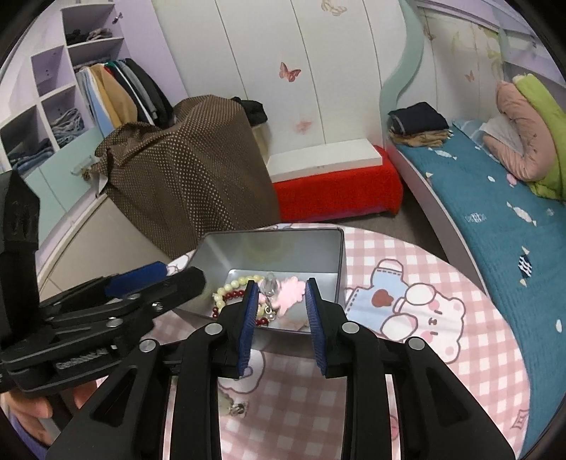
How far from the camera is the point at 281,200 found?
1.16m

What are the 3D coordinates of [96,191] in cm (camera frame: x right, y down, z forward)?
(-77.8, -18.7, 67.6)

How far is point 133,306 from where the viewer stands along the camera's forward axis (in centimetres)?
8.2

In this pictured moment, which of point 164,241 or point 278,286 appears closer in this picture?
point 278,286

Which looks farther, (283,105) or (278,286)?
(283,105)

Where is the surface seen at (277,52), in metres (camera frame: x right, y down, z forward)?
(-0.008, -1.008, 0.897)

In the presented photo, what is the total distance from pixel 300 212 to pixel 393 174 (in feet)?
1.81

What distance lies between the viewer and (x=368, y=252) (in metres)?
0.23

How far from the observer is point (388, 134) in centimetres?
107.6

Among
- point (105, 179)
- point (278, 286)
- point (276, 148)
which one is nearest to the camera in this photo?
point (278, 286)

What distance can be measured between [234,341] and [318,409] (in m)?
0.13

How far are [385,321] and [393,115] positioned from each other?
3.777ft

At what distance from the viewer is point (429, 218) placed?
2.484 feet

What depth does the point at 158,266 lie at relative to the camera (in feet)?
0.55

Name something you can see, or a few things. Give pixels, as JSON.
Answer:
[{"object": "clear drop earring", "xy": [269, 288]}]

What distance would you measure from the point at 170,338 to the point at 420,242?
1193 millimetres

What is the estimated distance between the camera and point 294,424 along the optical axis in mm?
128

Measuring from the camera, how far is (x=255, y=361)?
0.588 feet
